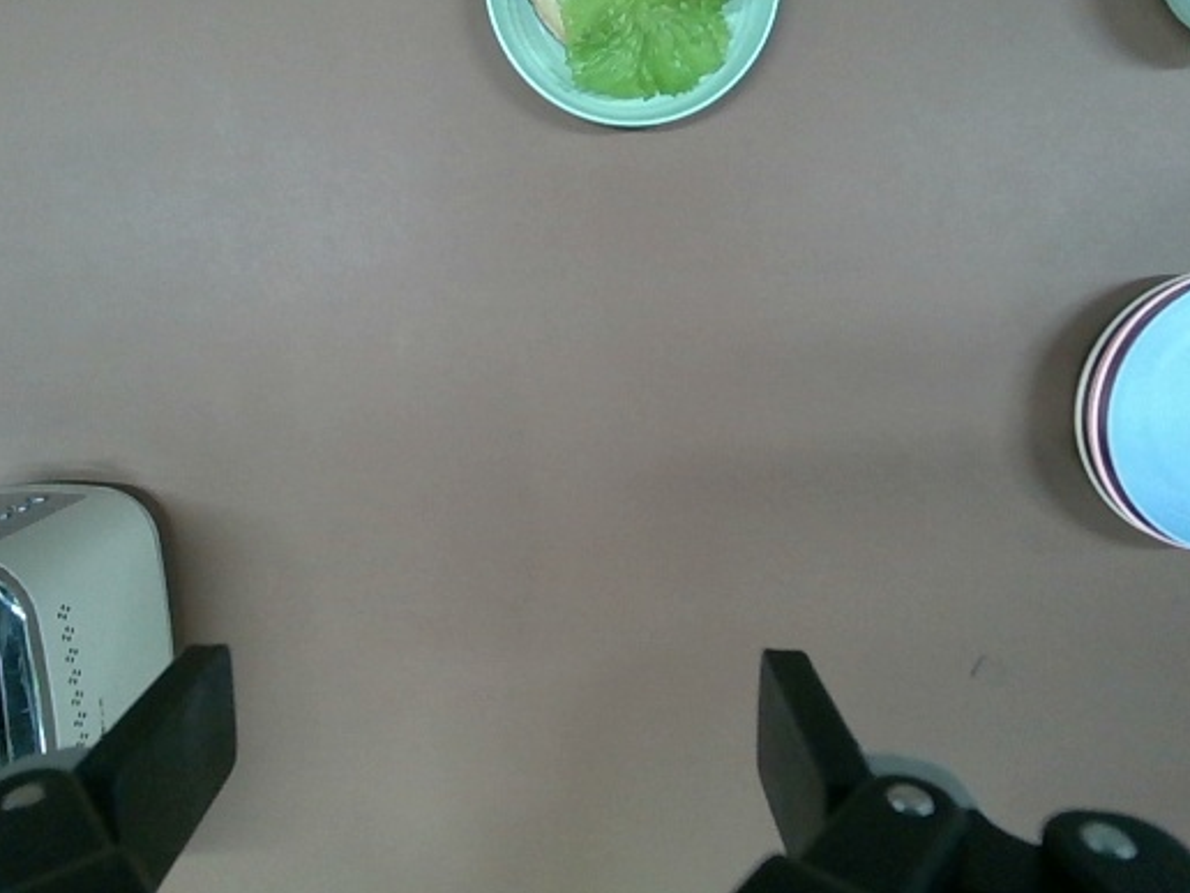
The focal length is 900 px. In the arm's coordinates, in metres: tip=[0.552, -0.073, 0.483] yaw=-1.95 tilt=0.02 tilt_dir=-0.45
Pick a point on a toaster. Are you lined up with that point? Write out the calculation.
Toaster: at (3, 598)
Where the gripper would land: (537, 405)
Offset right in the image ≈ -0.293 m
Offset up in the image ≈ -0.083 m
Image right, in the arm's axes = (cos(yaw), sin(yaw)) = (cos(-1.95), sin(-1.95)) = (-0.370, -0.929)
Image up, in the arm's axes = (-sin(yaw), cos(yaw)) = (0.929, -0.370)
Move = offset right × image right + offset up × image up = -0.293 × (-0.370, -0.929) + (-0.083) × (0.929, -0.370) = (0.031, 0.303) m
Target = tip + move = (0.552, -0.073) + (0.031, 0.303) = (0.583, 0.230) m
Length of the move = √(0.031² + 0.303²) = 0.305 m
Lined up (within 0.02 m)? 0.305 ≥ 0.02, so no
